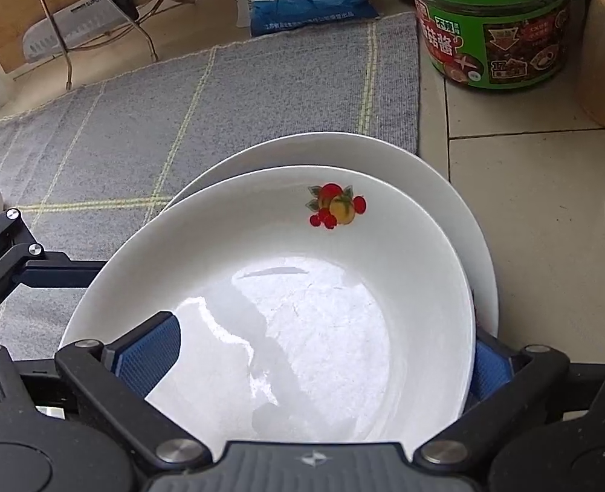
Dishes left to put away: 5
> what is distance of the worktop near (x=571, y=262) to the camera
~7.1 inches.
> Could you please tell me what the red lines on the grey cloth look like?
The lines on the grey cloth are yellow rather than red, and they cross in a checked pattern.
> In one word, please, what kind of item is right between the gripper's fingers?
Plate
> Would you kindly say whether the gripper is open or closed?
It is open.
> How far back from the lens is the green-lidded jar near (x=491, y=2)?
~7.0 inches.
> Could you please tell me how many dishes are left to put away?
5 dishes
